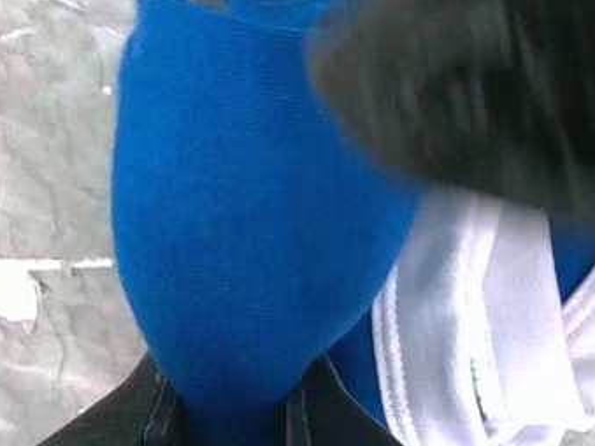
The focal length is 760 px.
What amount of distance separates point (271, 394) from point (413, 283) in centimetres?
4.3

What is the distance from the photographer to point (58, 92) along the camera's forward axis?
133mm

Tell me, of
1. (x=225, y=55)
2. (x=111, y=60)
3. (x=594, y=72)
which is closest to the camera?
(x=594, y=72)

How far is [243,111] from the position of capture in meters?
0.092

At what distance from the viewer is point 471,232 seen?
0.441 feet

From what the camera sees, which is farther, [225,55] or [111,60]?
[111,60]

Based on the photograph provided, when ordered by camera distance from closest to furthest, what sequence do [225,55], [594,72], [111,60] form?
[594,72]
[225,55]
[111,60]

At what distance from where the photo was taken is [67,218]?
0.142m

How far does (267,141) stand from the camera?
93mm

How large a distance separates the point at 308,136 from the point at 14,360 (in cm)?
9.0

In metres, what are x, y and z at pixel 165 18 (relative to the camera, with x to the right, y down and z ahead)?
(-0.016, -0.025, 0.092)

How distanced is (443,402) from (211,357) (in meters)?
0.062

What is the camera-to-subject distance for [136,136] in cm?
9.6

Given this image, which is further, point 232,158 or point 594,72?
point 232,158

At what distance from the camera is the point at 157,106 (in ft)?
0.306

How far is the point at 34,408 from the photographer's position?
15.6 centimetres

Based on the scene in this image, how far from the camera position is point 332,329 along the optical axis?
107 millimetres

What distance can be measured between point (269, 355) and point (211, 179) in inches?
1.02

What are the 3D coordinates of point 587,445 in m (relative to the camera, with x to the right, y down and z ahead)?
(0.068, 0.052, 0.178)

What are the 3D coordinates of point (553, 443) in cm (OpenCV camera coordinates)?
(5.1, 4.4, 15.3)

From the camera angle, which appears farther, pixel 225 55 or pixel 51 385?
pixel 51 385

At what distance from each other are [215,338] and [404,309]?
5.0 cm

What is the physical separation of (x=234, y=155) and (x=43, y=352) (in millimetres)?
80
